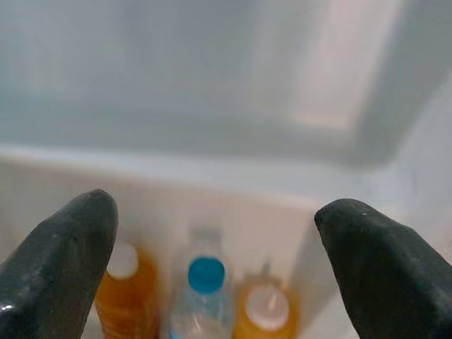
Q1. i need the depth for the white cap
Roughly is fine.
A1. It's about 11 inches away.

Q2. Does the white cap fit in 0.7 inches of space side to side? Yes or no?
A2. no

